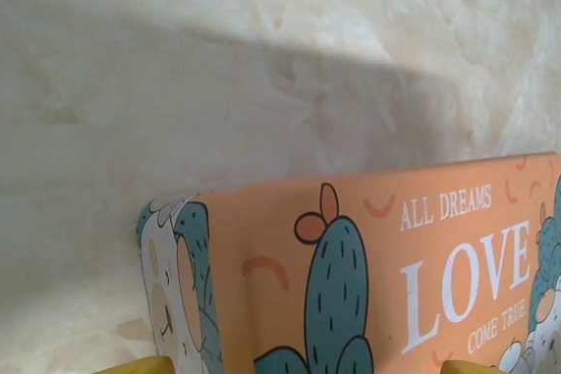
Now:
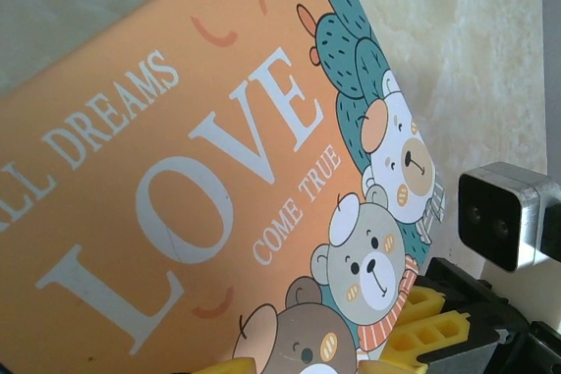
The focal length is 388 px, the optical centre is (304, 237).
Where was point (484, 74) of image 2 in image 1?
[557, 113]
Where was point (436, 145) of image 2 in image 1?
hidden
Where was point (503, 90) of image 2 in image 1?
out of view
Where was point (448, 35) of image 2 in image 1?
[525, 71]
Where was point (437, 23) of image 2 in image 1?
[515, 57]
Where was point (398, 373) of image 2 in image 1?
on the gripper
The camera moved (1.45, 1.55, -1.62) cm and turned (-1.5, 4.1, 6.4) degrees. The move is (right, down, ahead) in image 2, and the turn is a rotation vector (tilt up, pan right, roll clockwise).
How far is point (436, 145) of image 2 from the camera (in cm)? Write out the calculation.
Match in image 1: hidden, so can't triangulate
Depth by eye ≈ 32.1 cm
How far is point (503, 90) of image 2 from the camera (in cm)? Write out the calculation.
Match in image 1: out of view, so can't triangulate
Depth by eye ≈ 42.5 cm
